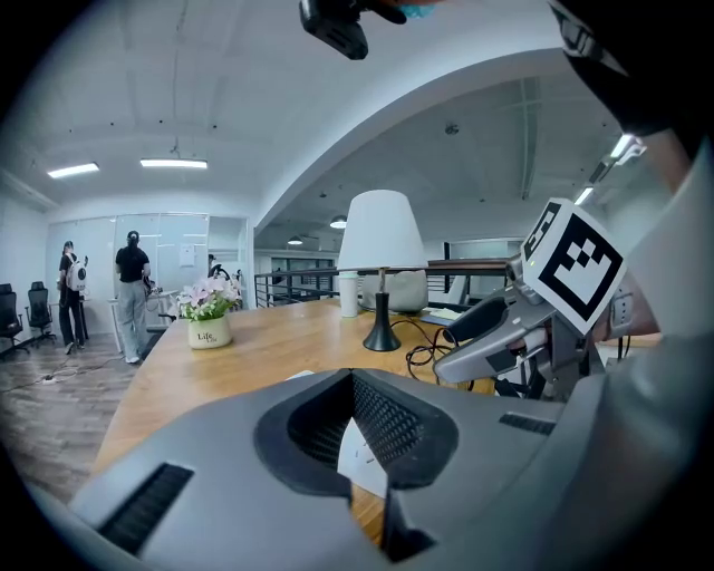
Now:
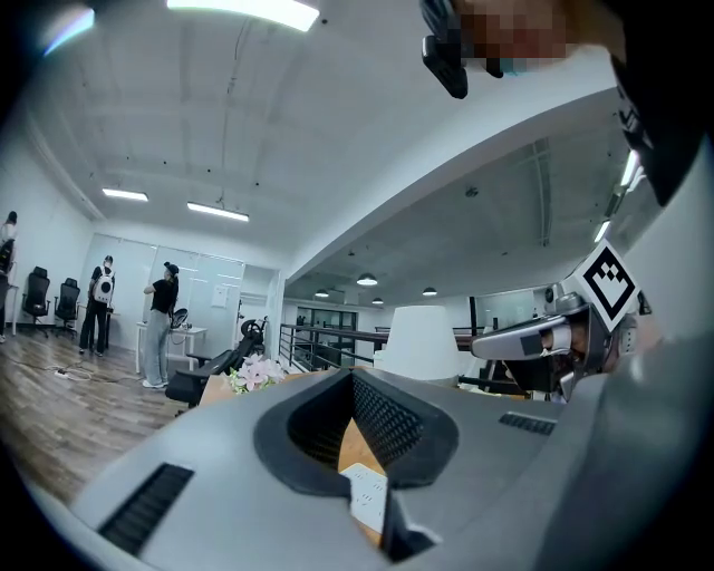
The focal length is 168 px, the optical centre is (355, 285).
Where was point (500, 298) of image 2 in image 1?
[474, 246]
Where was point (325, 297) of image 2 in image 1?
[298, 244]
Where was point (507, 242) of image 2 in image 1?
[485, 189]
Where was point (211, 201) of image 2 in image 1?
[165, 152]
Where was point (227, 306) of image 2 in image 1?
[196, 263]
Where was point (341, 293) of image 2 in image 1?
[316, 240]
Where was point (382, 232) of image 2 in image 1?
[354, 170]
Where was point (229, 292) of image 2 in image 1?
[196, 249]
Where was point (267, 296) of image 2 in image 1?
[237, 249]
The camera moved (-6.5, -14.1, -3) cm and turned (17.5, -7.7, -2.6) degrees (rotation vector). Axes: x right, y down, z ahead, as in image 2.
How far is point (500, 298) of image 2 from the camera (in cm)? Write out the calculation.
In image 1: (474, 246)
Lens distortion: too large to triangulate
Depth by eye ≈ 463.3 cm
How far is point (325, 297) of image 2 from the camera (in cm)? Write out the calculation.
In image 1: (298, 244)
Lens distortion: small
With the camera's turn undone = (298, 244) rotated by (-17.5, 7.7, 2.6) degrees = (324, 295)
Parallax in y = 295 − 297 = -2 px, too small to triangulate
Depth by eye ≈ 615.4 cm
